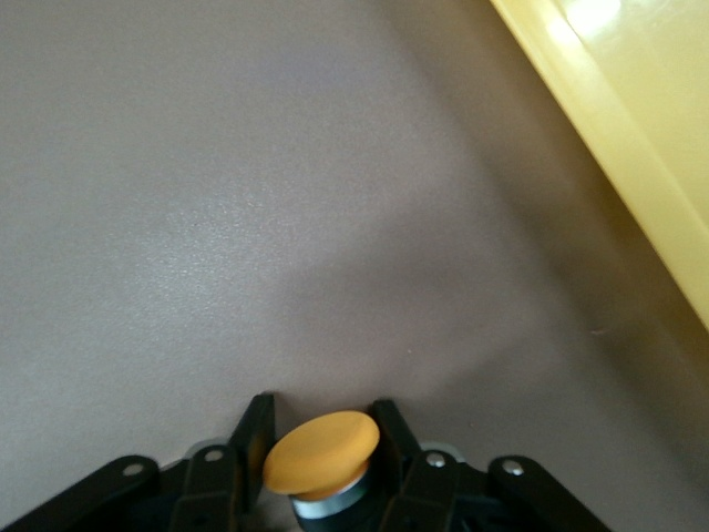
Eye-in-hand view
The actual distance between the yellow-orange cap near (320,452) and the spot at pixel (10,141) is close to 0.162 m.
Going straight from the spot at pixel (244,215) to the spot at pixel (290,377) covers 0.061 m.
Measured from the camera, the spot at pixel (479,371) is 0.151 m away.
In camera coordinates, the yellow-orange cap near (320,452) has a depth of 0.128 m.
